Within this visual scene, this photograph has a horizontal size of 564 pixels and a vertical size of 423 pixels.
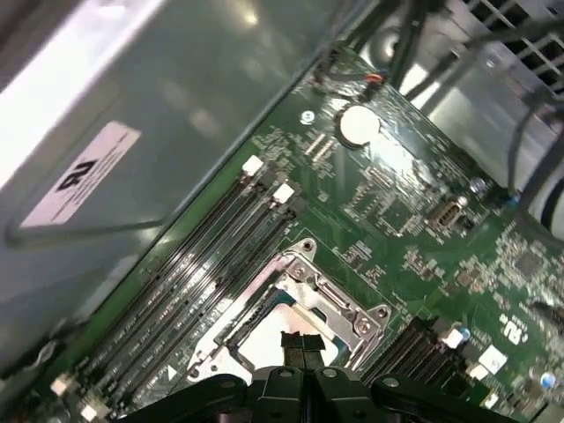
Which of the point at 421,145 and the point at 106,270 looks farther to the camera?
the point at 421,145

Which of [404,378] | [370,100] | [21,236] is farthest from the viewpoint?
[370,100]

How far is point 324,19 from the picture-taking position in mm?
150

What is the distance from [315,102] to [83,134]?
143mm

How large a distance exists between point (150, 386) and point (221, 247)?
0.292ft

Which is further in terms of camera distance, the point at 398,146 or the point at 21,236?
the point at 398,146

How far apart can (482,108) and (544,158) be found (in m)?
0.07

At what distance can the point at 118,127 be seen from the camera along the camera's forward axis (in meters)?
0.08

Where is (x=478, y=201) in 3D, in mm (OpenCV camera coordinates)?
(110, -8, 195)

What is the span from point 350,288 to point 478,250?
7.6 cm

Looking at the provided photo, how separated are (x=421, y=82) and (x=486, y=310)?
0.454 ft

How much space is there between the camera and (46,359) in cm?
17.5

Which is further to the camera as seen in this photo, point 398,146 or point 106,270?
point 398,146

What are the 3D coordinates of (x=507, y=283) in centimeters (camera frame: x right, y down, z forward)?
(12.9, 3.9, 19.7)

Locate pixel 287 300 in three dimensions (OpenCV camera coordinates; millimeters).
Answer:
(3, 45, 188)

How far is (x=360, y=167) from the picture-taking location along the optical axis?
193mm

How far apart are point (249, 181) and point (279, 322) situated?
78 millimetres

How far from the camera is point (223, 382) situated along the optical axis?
104 mm

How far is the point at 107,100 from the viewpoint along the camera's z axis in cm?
6.7

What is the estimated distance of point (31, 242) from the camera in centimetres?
8.3

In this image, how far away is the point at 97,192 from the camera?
9.3 centimetres

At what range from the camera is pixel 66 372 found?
179 millimetres

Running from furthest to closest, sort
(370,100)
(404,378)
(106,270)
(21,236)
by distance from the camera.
(370,100)
(106,270)
(404,378)
(21,236)
